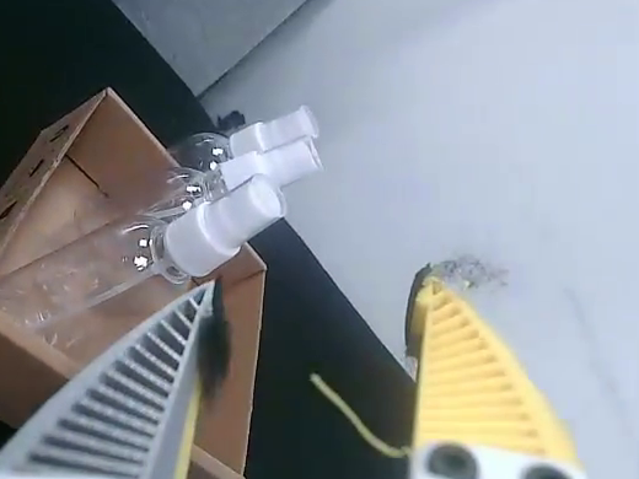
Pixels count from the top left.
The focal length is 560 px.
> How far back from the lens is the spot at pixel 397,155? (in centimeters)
88.2 centimeters
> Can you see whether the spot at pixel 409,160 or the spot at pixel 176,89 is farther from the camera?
The spot at pixel 409,160
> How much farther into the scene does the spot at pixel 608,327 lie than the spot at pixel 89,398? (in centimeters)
75.8 centimeters
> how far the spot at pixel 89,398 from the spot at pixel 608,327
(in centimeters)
89.0 centimeters
